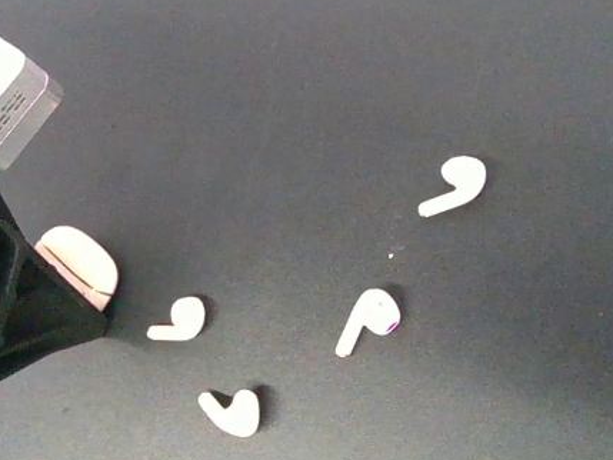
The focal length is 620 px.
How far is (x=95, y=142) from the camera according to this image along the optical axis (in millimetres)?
349

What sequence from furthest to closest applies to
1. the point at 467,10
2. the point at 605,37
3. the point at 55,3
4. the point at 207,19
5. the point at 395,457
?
the point at 55,3, the point at 207,19, the point at 467,10, the point at 605,37, the point at 395,457

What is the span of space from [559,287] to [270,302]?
0.119m

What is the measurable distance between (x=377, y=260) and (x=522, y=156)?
7.3 cm

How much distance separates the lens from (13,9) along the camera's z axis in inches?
16.45

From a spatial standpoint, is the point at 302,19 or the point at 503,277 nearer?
the point at 503,277

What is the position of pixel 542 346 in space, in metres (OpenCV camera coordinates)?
(0.087, 0.043, 0.234)

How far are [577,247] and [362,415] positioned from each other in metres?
0.105

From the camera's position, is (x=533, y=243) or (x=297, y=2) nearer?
(x=533, y=243)

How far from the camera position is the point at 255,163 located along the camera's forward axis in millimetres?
304

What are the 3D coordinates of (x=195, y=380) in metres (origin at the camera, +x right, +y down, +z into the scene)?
(-0.051, 0.068, 0.280)

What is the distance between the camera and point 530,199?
0.252 metres

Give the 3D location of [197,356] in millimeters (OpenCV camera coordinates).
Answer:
(-50, 58, 283)

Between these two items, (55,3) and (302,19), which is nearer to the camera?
(302,19)

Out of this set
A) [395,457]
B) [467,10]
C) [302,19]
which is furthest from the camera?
[302,19]

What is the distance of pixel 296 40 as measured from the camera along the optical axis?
1.044 feet

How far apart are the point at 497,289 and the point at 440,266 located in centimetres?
2.4

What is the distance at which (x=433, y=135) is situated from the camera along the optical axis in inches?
10.82

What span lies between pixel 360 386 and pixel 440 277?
0.179 ft

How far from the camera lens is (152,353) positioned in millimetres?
292

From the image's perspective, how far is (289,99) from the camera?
1.013 feet

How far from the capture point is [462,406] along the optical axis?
0.777 ft

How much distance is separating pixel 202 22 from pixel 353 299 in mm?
186
